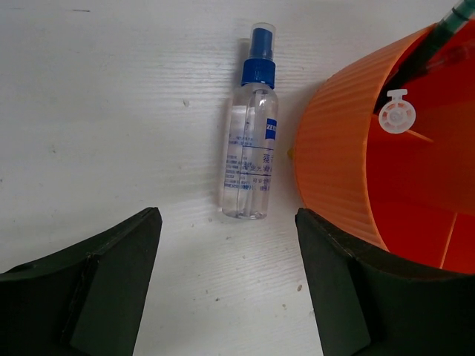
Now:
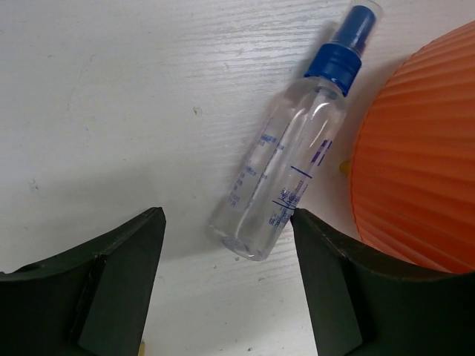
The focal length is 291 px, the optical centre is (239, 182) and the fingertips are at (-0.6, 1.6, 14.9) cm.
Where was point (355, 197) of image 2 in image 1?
[300, 179]
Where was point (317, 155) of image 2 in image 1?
[267, 131]
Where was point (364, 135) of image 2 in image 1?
[301, 129]
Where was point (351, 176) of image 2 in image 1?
[295, 162]
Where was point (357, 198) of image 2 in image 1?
[301, 179]
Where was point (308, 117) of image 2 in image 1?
[255, 112]
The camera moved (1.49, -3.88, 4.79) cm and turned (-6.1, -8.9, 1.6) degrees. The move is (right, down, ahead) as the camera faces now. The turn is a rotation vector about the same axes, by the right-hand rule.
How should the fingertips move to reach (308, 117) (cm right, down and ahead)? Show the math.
Match in image 1: (255, 112)
Lens distortion: small
Corrected for the turn = (255, 112) rotated by (6.1, 8.9, -1.6) degrees = (300, 75)
Parallax in y = 75 − 117 = -42 px
Pixels from centre = 75 − 182 = -107 px
Depth = (focal length × move down − pixels from centre × move ahead) ÷ parallax = (291 × (-3.88) − (-107) × 4.79) ÷ (-42) = (-1129.08 − (-512.53)) ÷ (-42) = -616.55 ÷ (-42) = 14.7 cm
Right of the camera = (x − centre x) × depth ÷ focal length = (308 − 239) × 14.7 ÷ 291 = 3.5 cm
Down from the camera = (y − centre y) × depth ÷ focal length = (117 − 182) × 14.7 ÷ 291 = -3.3 cm
Offset = (right, down, depth) − fingertips = (3.5, -3.3, 14.7) − (-0.6, 1.6, 14.9) = (4.1, -4.9, -0.2) cm
Between the fingers? no
